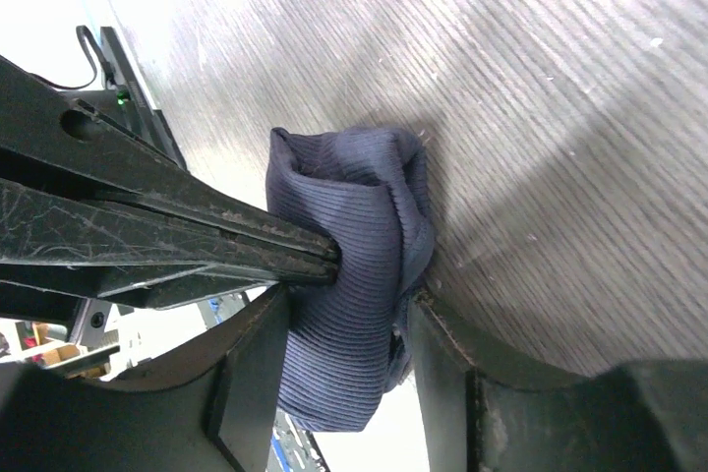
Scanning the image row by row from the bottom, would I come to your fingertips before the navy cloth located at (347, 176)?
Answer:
Yep.
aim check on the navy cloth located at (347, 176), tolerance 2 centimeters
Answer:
nope
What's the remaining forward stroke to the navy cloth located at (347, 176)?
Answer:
The forward offset of the navy cloth located at (347, 176) from the gripper's fingertips along the tool axis is 22 millimeters.
